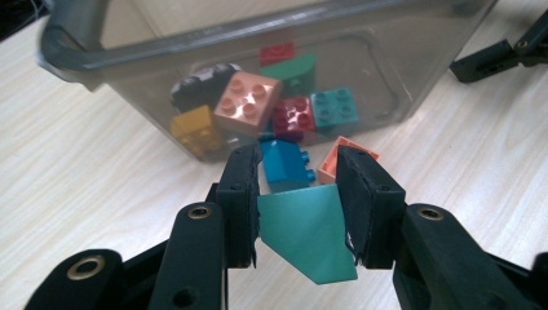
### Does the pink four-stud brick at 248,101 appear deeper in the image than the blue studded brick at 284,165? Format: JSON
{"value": false}

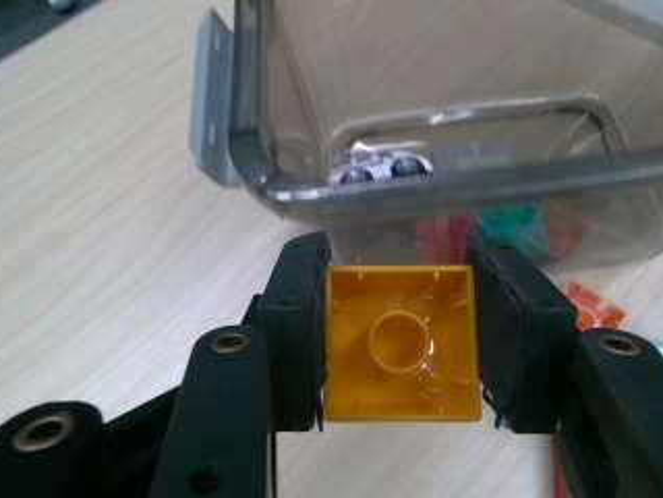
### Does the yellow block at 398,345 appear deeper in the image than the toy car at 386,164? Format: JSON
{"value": false}

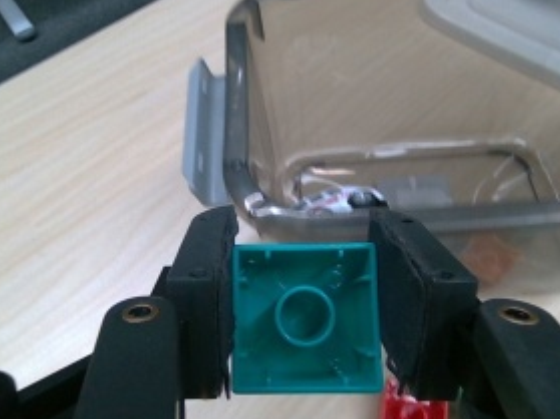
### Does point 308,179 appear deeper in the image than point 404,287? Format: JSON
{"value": true}

